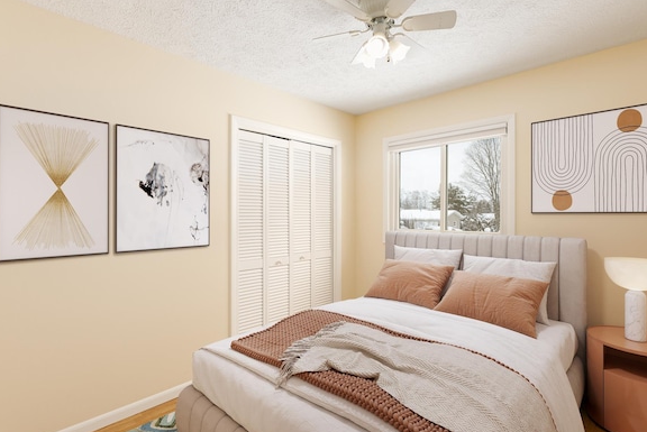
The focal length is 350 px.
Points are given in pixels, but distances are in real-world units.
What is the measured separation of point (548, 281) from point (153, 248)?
2.90m

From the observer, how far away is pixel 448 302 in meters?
2.54

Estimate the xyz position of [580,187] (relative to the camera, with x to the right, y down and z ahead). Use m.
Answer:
(2.00, -0.22, 2.68)

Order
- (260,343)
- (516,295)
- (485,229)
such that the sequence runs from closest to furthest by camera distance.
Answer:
(260,343) < (516,295) < (485,229)

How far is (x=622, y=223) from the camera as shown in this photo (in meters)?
2.49

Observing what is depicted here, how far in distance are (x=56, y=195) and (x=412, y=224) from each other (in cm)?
315

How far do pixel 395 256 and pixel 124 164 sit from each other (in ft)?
8.03

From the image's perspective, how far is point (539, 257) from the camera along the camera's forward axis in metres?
2.69

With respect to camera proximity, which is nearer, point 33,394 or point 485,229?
point 33,394

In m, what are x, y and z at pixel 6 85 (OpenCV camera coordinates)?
(-1.82, -0.75, 2.01)

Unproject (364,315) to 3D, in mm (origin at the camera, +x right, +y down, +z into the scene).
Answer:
(290, 705, 2426)

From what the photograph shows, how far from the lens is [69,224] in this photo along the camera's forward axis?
7.23 ft

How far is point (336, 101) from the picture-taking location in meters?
3.80

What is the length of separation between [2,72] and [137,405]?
229 centimetres

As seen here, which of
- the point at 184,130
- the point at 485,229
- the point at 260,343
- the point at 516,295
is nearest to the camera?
the point at 260,343

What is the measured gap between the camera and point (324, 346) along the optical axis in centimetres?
180

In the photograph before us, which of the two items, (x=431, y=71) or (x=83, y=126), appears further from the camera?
(x=431, y=71)

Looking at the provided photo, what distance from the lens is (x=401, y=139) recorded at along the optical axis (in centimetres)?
383

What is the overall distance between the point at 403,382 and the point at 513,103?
8.78 ft

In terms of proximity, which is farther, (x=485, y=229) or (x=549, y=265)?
(x=485, y=229)

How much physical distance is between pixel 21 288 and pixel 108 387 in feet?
2.86

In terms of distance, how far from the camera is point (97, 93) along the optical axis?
2.34 meters

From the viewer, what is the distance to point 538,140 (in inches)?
114
